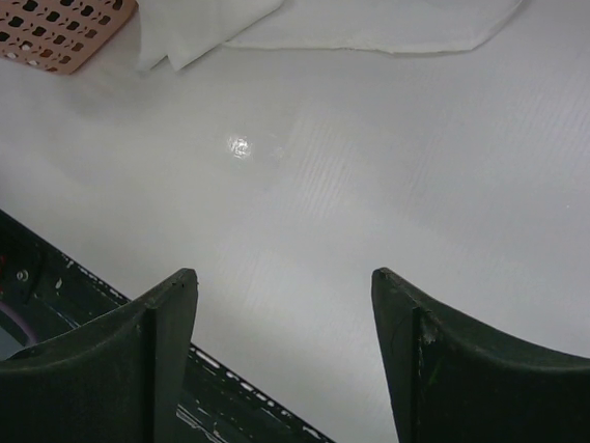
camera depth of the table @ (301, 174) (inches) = 14.1
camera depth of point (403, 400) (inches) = 4.3
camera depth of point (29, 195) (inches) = 19.6
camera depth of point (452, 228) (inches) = 12.2
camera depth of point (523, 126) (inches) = 11.6
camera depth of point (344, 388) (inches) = 13.2
